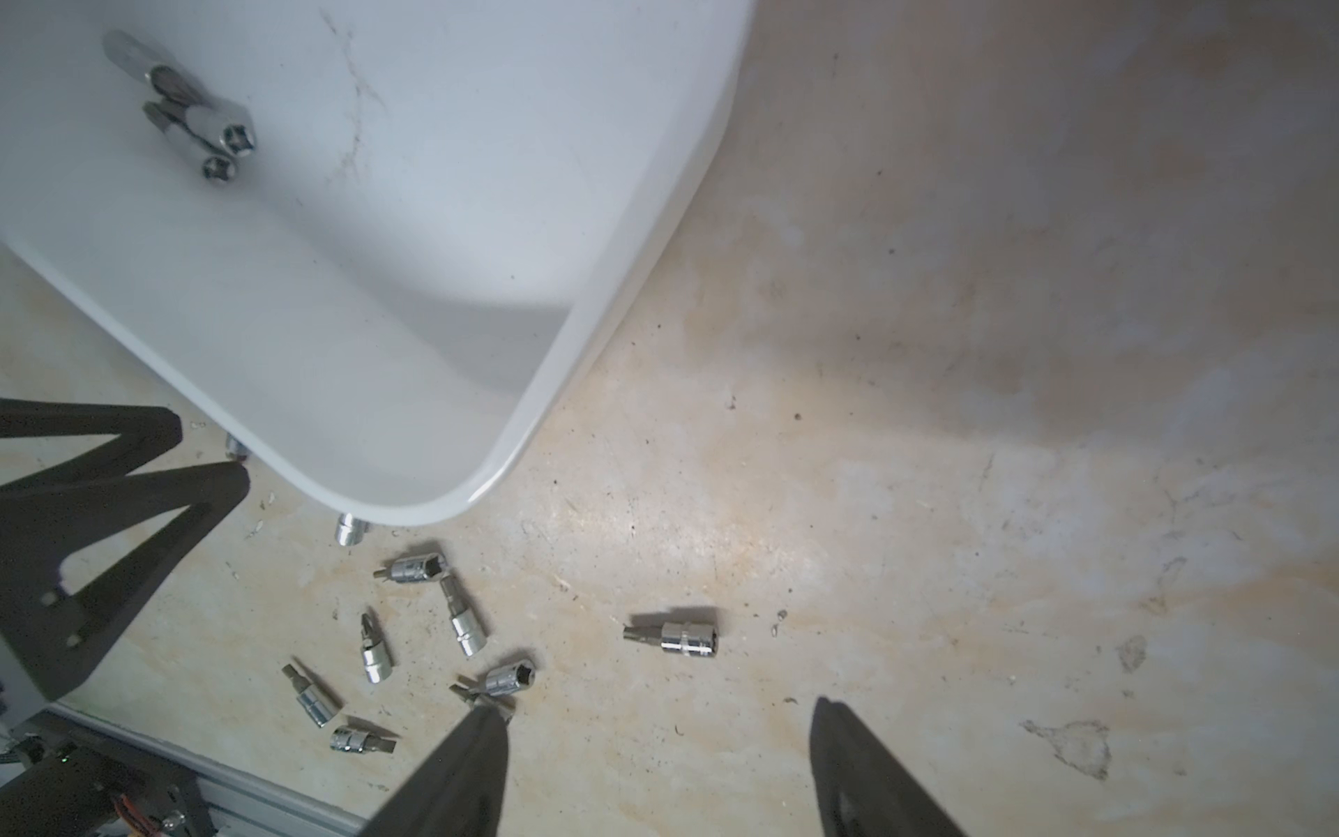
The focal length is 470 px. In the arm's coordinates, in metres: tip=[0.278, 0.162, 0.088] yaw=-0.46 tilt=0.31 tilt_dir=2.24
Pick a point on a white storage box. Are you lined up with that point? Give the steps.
White storage box: pixel (535, 405)
Where the gripper would land: (724, 522)
Offset right in the image ≈ -0.030 m
Offset up in the image ≈ 0.054 m
Image right, in the arm's axes = (cos(yaw), sin(yaw)) = (cos(-0.46), sin(-0.46)) = (0.896, -0.444)
Image up, in the arm's axes = (-sin(yaw), cos(yaw)) = (0.444, 0.896)
Move = offset right * image right + offset up * image up = -0.030 * (0.896, -0.444) + 0.054 * (0.444, 0.896) = (-0.003, 0.062) m
New position = tip + move = (0.278, 0.162) + (-0.003, 0.062) = (0.275, 0.224) m
Distance to move = sqrt((-0.003)^2 + 0.062^2) = 0.062 m
Lined up (within 0.02 m)? 0.062 >= 0.02, so no
